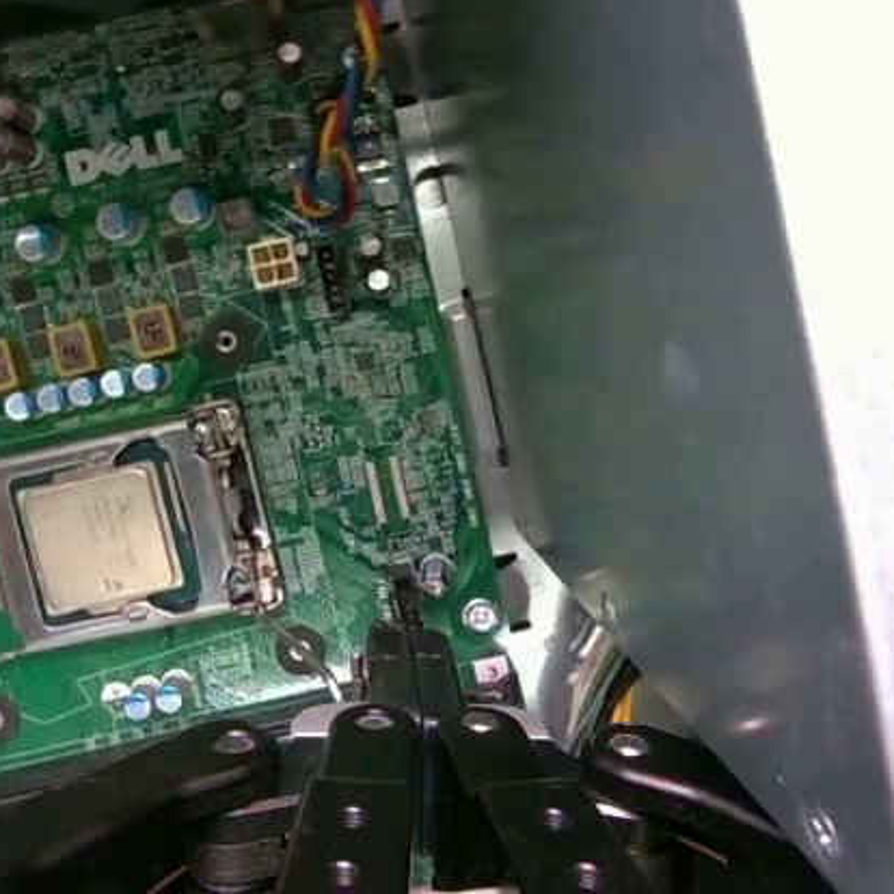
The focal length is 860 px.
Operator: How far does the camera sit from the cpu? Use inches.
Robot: 7.7
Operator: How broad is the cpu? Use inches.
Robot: 1.3
